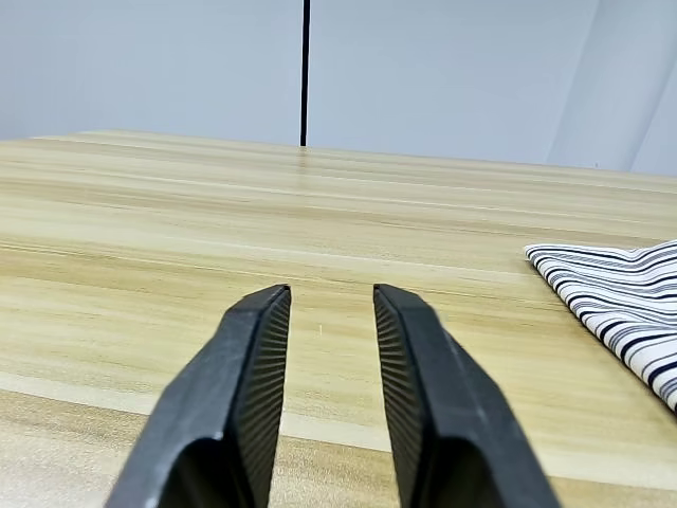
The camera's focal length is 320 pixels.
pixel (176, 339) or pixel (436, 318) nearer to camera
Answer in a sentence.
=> I'd say pixel (436, 318).
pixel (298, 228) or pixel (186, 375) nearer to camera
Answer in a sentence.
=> I'd say pixel (186, 375).
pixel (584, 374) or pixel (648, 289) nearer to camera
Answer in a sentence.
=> I'd say pixel (584, 374).
